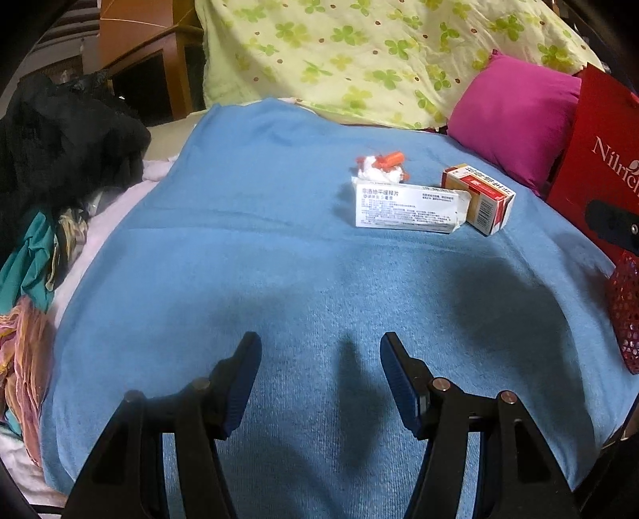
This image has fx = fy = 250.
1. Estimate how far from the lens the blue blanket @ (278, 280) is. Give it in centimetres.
It's about 19.8 centimetres away.
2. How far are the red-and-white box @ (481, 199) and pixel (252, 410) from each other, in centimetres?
Best guess: 27.3 centimetres.
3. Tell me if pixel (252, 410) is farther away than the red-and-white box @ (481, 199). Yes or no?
no
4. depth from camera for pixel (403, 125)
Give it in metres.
Approximately 0.642 metres.
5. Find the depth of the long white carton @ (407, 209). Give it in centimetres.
21.6 centimetres or so.
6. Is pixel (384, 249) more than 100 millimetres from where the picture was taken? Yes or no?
yes
